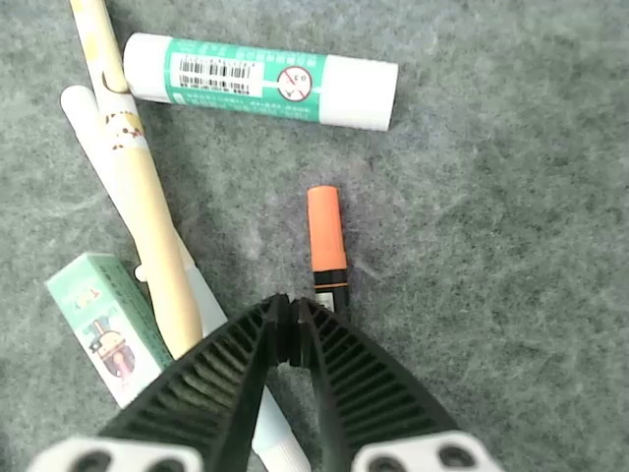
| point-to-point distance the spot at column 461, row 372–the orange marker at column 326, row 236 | 0.058 m. |
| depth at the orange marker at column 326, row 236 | 0.140 m. |
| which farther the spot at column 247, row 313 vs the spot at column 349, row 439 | The spot at column 247, row 313. |
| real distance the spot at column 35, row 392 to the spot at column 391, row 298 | 0.115 m. |
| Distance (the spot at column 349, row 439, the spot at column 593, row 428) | 0.088 m. |
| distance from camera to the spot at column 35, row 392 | 0.139 m. |
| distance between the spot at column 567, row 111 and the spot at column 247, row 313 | 0.115 m. |
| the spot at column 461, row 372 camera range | 0.136 m. |
